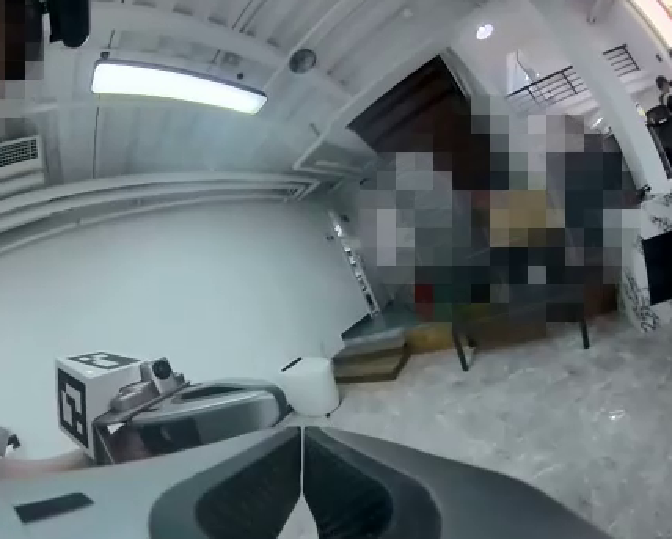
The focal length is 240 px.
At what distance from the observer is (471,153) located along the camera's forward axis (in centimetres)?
306.0

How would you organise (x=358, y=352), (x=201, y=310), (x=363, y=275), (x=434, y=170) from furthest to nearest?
(x=363, y=275), (x=358, y=352), (x=434, y=170), (x=201, y=310)

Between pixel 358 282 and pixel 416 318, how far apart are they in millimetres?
1447

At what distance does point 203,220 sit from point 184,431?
2.671m

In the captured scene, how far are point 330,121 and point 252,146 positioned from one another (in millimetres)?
906

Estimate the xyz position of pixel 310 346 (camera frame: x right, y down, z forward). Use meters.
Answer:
(-0.306, 0.932, 2.759)

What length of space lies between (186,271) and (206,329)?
59.7 centimetres

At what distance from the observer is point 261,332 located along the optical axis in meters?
2.337

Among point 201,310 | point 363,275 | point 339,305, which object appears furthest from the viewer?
point 363,275

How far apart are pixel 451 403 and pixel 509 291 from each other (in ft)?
3.573

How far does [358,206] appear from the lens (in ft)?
15.617

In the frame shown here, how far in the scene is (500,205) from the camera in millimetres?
1825

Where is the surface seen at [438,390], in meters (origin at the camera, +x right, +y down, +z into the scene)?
(0.830, 0.912, 1.657)

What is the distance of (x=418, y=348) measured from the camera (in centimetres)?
246.1

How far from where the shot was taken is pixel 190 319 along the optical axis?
1848mm

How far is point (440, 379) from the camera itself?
180.4 centimetres

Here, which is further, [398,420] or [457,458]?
[398,420]

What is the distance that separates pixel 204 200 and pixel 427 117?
275.0 cm

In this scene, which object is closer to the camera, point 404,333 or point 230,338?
point 230,338

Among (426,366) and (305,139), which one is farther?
(305,139)

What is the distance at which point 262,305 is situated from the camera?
2.486 m

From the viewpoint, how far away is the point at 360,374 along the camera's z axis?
7.674ft

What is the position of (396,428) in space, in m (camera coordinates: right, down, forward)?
(0.451, 1.078, 1.419)
